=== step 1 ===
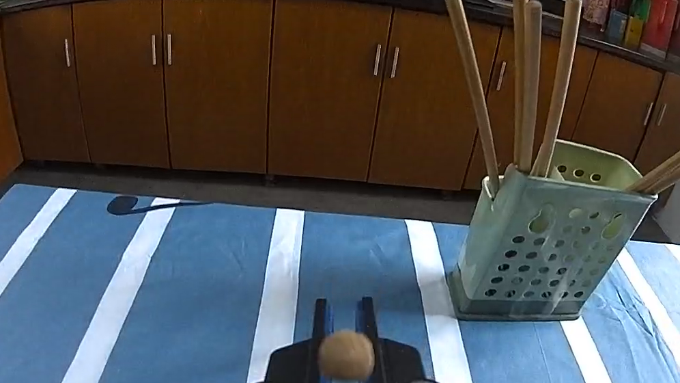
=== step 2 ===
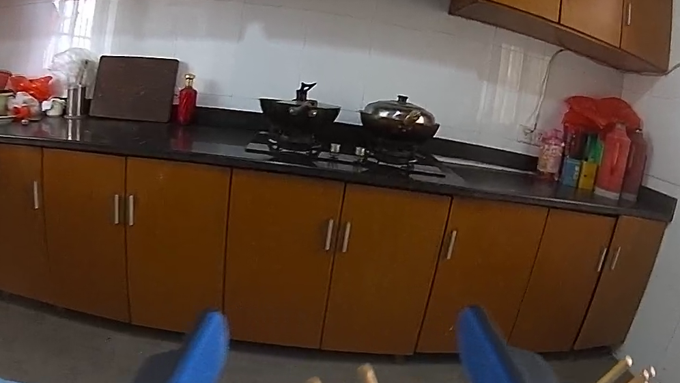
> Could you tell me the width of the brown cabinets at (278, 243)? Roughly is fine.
~38 cm
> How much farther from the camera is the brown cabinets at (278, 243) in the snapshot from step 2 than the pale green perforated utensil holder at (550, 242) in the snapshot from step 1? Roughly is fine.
115 cm
